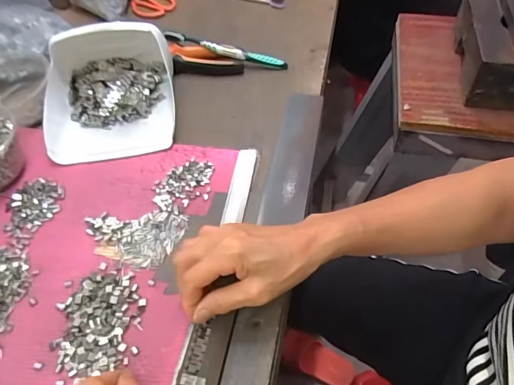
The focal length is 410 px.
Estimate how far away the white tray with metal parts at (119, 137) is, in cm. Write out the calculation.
Edge pixels: (109, 22), (109, 160)
Actual size ~ 17.3 cm
Size in the image = 160 - 22 = 138 px
Depth = focal length * actual size / size in the image = 410 * 17.3 / 138 = 51.4 cm
